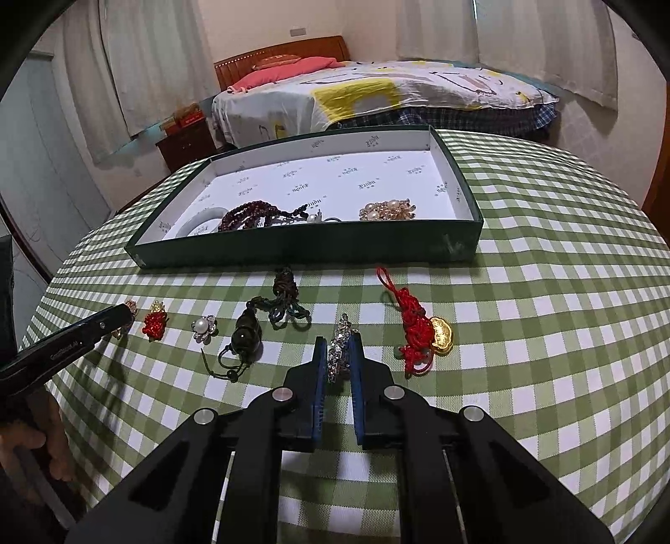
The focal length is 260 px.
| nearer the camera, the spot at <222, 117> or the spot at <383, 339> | the spot at <383, 339> |
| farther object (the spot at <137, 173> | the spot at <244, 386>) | the spot at <137, 173> |
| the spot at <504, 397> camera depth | 10.0 centimeters |
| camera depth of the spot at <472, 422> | 6.1 centimeters |
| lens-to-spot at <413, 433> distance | 6.0 centimeters |
